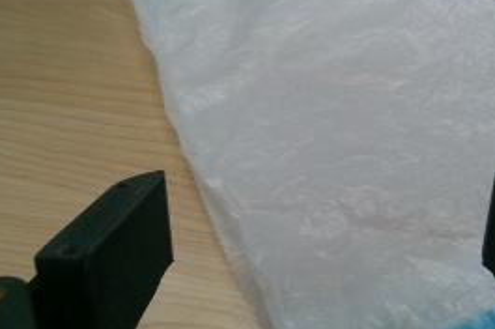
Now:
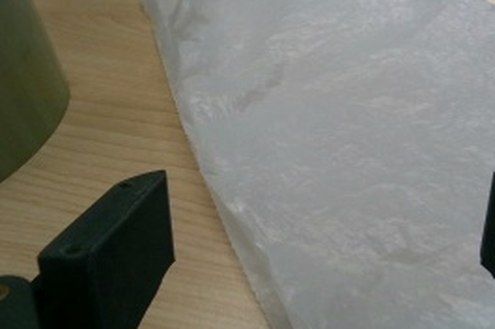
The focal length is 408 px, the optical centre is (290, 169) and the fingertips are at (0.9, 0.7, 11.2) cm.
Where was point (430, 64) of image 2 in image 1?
[411, 42]
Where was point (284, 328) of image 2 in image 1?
[252, 287]
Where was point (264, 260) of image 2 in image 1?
[237, 227]
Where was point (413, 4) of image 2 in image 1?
out of view
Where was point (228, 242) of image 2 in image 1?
[205, 210]
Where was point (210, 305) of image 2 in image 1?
[184, 267]
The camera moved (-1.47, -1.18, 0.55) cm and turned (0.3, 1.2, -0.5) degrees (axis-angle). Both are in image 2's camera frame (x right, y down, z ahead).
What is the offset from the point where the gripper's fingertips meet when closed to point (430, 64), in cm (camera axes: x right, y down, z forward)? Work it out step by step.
Same point in image 1: (411, 42)
Lens distortion: small
With the camera's turn undone = (411, 42) rotated by (-0.3, -1.2, 0.5) degrees = (403, 46)
Parallax in x = 403 - 430 = -27 px
Pixels from centre = 403 - 290 = 113 px
Depth = (focal length * move right - pixels from centre * move ahead) / parallax = (408 * (-1.47) - 113 * 0.55) / (-27) = (-599.76 - 62.15) / (-27) = -661.91 / (-27) = 24.5 cm
Right of the camera = (x - centre x) * depth / focal length = (430 - 290) * 24.5 / 408 = 8.4 cm
Down from the camera = (y - centre y) * depth / focal length = (64 - 169) * 24.5 / 408 = -6.3 cm
Offset = (right, down, depth) - fingertips = (8.4, -6.3, 24.5) - (0.9, 0.7, 11.2) = (7.5, -7.0, 13.3) cm
Between the fingers? no
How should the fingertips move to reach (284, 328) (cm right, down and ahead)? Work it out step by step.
Same point in image 1: (252, 287)
Lens distortion: small
With the camera's turn undone = (252, 287) rotated by (-0.3, -1.2, 0.5) degrees = (242, 289)
Parallax in x = 242 - 284 = -42 px
Pixels from centre = 242 - 290 = -48 px
Depth = (focal length * move right - pixels from centre * move ahead) / parallax = (408 * (-1.47) - (-48) * 0.55) / (-42) = (-599.76 - (-26.4)) / (-42) = -573.36 / (-42) = 13.7 cm
Right of the camera = (x - centre x) * depth / focal length = (284 - 290) * 13.7 / 408 = -0.2 cm
Down from the camera = (y - centre y) * depth / focal length = (328 - 169) * 13.7 / 408 = 5.3 cm
Offset = (right, down, depth) - fingertips = (-0.2, 5.3, 13.7) - (0.9, 0.7, 11.2) = (-1.1, 4.6, 2.5) cm
Between the fingers? no
